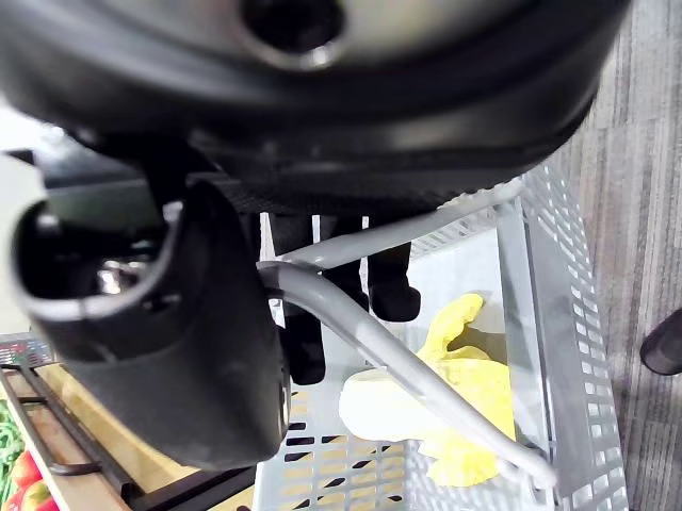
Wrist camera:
- the cabbage located at <375, 409> or the grey handle located at <374, 335> nearer camera: the grey handle
- estimated depth of the point at <265, 383>: 6.8 centimeters
- depth reading for the point at <623, 283>: 58.0 centimeters
- distance from the grey handle located at <374, 335> to the cabbage located at <375, 409>: 19.7 centimeters
- the point at <233, 400> range from camera: 6.0 centimeters
- distance from camera to the point at <483, 472>: 22.3 centimeters
- Euclidean the point at <233, 400>–the point at <593, 414>: 21.7 centimeters
